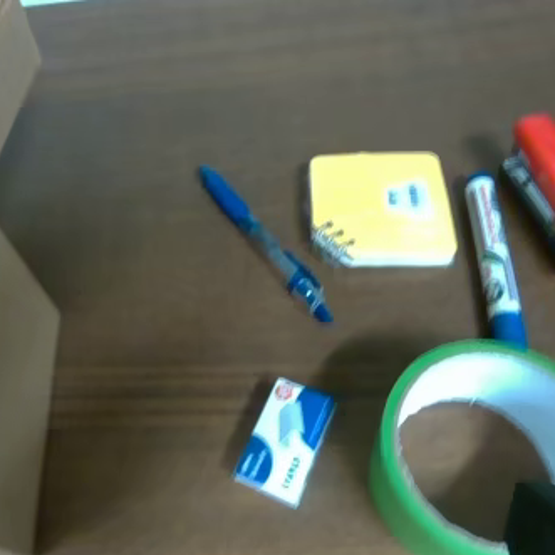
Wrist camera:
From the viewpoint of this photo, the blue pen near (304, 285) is 305 millimeters away.
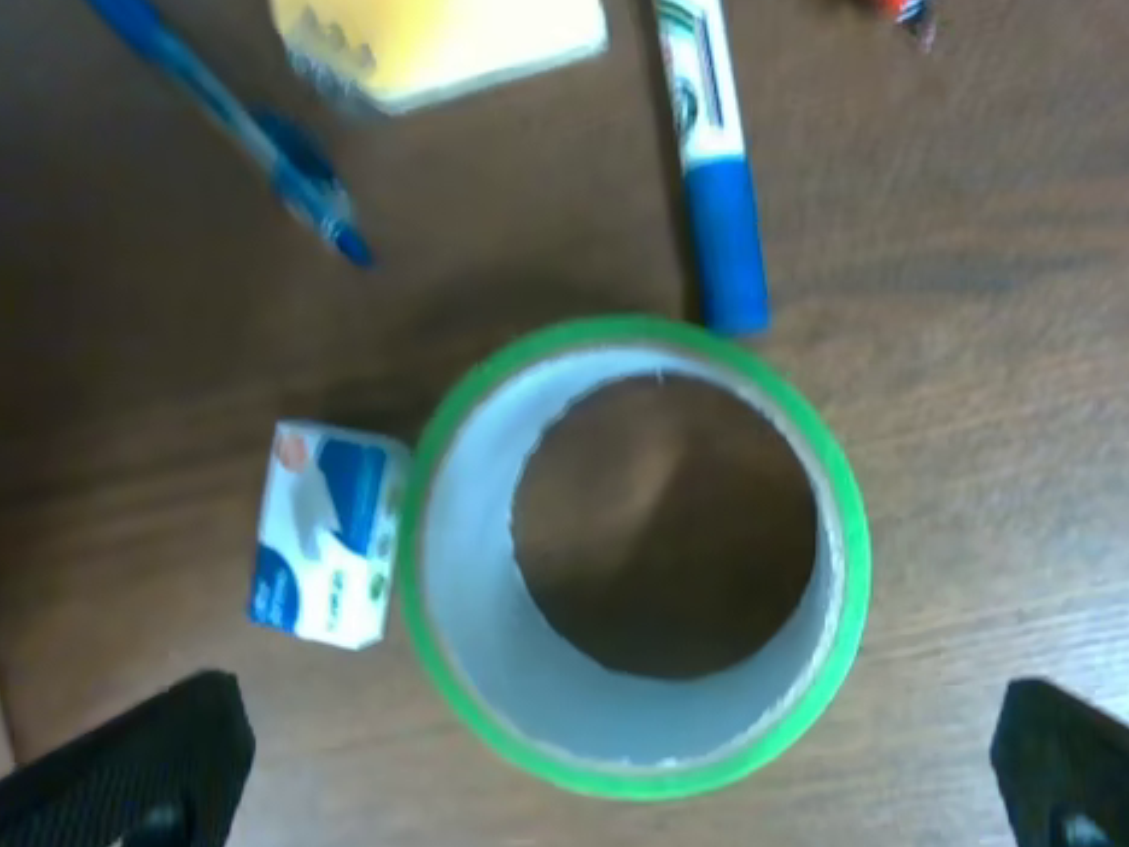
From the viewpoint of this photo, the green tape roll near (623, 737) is 158 millimeters away.
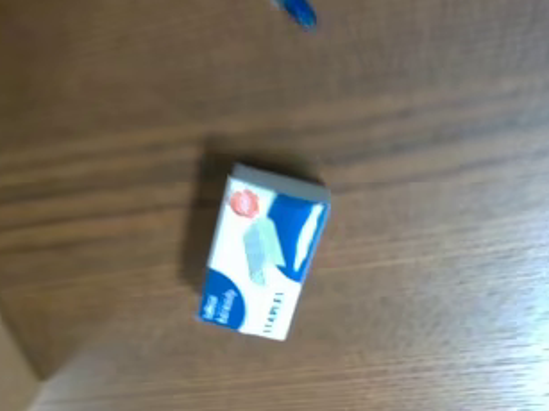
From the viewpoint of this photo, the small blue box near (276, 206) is 169 millimeters away.
